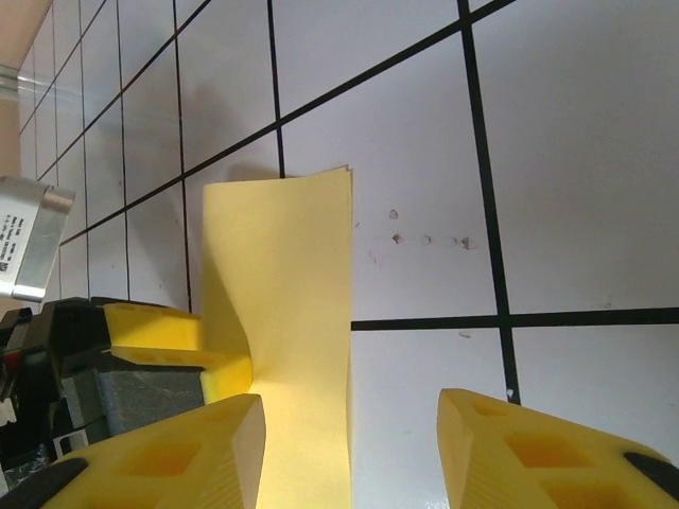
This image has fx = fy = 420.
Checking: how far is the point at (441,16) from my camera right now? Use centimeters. Somewhere near 14.6 cm.
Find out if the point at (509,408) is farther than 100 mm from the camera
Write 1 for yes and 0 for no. 0
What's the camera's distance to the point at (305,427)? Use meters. Roughly 0.192 m.
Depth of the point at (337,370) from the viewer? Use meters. 0.179 m.
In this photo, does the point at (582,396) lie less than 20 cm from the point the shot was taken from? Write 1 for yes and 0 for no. 1
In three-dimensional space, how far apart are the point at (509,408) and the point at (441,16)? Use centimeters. Somewhere around 13.2 cm.
